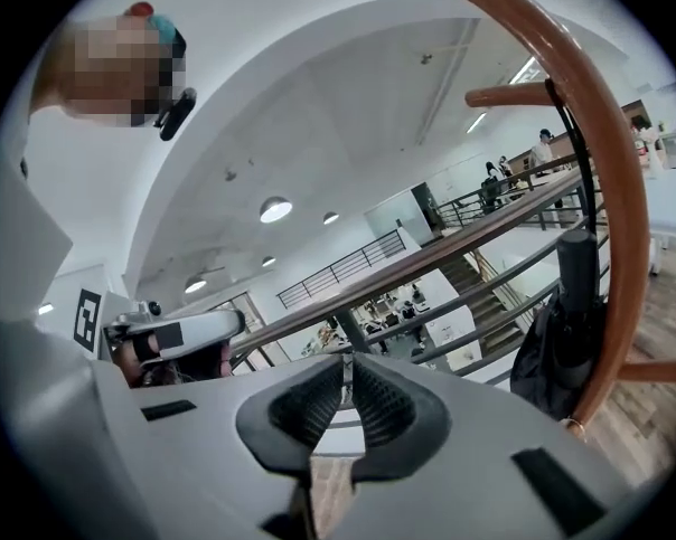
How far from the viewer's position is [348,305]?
68.1 cm

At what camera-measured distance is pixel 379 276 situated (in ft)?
2.183

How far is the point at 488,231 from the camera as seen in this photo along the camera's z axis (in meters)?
0.485

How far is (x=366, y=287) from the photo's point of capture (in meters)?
0.664

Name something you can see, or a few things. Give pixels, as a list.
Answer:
- umbrella (562,341)
- pole (615,207)
